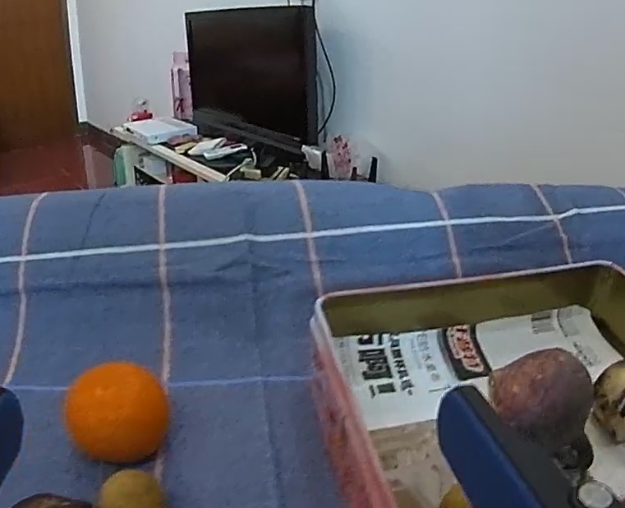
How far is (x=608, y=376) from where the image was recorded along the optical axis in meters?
0.214

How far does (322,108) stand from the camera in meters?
1.674

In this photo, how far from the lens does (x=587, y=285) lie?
292 mm

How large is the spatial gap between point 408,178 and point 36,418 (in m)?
1.371

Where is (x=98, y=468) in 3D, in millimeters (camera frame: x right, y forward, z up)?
(-91, 193, -96)

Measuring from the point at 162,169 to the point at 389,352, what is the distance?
6.297 ft

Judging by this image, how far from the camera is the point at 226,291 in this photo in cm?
28.5

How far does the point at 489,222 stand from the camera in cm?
32.3

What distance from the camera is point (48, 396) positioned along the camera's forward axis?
22.7cm

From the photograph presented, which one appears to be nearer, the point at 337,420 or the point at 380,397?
the point at 337,420

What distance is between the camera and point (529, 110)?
111.3cm

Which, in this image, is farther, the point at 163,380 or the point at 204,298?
the point at 204,298

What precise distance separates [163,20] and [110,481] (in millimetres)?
2703

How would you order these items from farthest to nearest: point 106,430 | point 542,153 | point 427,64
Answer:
point 427,64 → point 542,153 → point 106,430

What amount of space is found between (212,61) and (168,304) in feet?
5.847

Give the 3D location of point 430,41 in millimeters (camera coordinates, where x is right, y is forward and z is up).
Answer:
(341, 1270, 573)

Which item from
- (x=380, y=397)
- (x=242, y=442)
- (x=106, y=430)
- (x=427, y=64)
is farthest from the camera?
(x=427, y=64)

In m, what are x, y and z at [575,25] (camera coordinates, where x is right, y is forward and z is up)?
(0.616, 0.944, 0.499)

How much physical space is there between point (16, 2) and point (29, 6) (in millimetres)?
128

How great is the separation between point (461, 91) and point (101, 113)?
3.142 metres

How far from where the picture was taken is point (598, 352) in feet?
0.906

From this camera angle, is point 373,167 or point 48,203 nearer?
point 48,203

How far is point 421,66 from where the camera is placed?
4.333 ft
